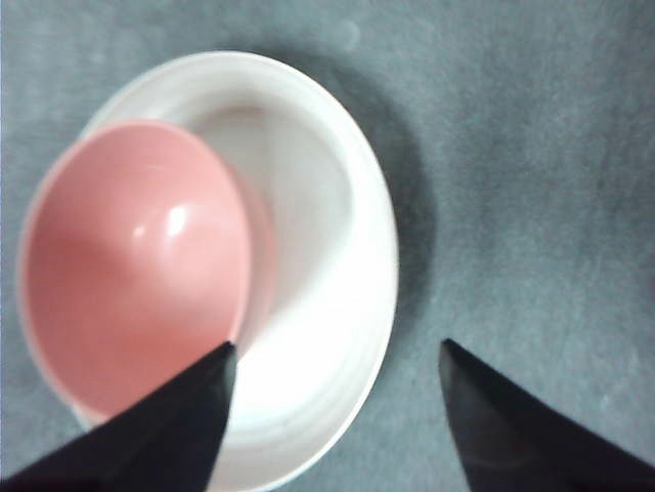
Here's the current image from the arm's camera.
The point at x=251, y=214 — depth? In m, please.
Approximately 0.194m.

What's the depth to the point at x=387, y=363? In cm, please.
It's about 20.1cm away.

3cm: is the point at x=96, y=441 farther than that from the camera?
yep

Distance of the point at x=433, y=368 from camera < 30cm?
yep

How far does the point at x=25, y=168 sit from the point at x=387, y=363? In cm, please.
About 26.8cm.

